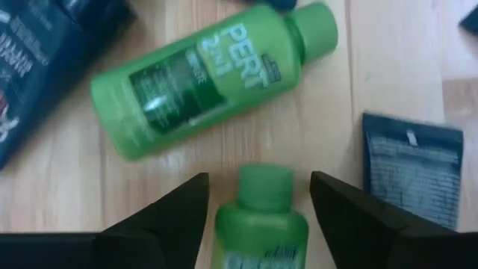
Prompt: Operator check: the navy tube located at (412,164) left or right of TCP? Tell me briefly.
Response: Right for the navy tube located at (412,164).

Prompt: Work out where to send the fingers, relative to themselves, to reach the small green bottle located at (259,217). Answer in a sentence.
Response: Move the gripper 0.1 inches left, 0.0 inches down and 1.0 inches back.

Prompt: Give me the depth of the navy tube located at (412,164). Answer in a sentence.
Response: I'd say 4.0 inches.

